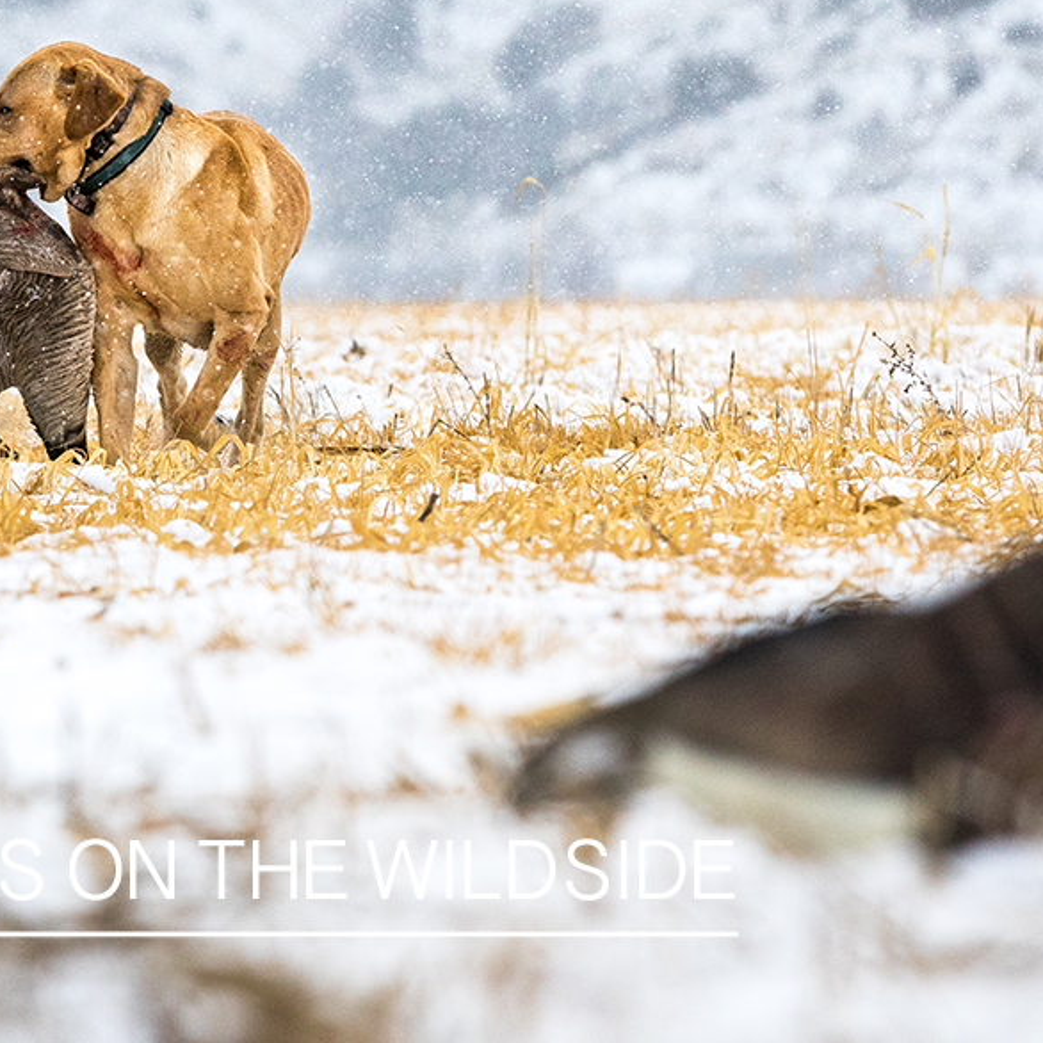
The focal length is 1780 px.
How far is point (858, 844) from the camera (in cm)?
128.6
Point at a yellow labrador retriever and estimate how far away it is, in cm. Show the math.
Location: (153, 226)
Edges: (48, 47), (260, 431)
Size in pixels = sqrt((260 - 48)^2 + (431 - 47)^2) = 439 px
Real size: about 73.0 cm
Depth = focal length * real size / size in pixels = 1780 * 73.0 / 439 = 296.0 cm
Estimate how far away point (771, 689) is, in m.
1.330
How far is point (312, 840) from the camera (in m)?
1.329
